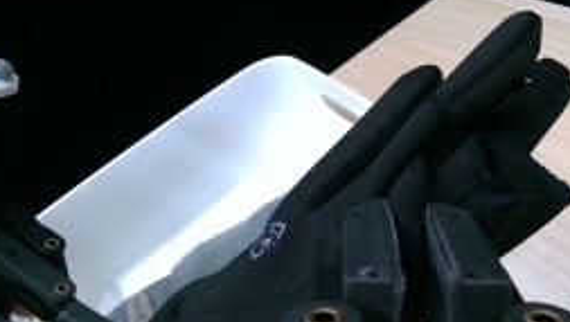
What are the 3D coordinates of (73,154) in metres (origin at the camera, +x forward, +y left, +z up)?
(0.896, 0.355, 0.009)

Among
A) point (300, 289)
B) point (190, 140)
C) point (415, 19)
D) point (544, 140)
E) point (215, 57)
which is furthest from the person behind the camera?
point (215, 57)

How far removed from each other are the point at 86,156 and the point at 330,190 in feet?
2.796

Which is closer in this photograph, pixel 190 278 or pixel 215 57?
pixel 190 278

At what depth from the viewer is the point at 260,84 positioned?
0.439m

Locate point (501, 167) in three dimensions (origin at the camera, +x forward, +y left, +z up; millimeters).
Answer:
(96, -44, -1)

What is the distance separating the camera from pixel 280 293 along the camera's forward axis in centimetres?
11.5

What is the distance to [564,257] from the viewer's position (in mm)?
296

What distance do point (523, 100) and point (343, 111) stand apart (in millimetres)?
288

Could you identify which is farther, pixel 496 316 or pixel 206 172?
pixel 206 172

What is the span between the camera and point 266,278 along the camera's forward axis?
0.121m

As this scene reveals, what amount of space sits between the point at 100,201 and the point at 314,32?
713 mm

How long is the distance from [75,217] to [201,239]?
0.102 metres

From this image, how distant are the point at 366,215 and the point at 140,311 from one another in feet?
0.913

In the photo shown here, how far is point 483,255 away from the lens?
7.2 centimetres

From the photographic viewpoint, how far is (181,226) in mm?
458

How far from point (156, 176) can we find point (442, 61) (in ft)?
0.973

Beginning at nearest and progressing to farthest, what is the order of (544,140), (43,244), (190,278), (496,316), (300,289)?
(496,316)
(300,289)
(43,244)
(190,278)
(544,140)

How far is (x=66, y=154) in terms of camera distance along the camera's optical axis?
891mm

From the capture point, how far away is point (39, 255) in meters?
0.210

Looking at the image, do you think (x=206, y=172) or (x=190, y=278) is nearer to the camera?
(x=190, y=278)

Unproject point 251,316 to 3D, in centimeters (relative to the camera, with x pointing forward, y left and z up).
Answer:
(11.3, 0.8, -3.6)

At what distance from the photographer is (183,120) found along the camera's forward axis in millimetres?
428
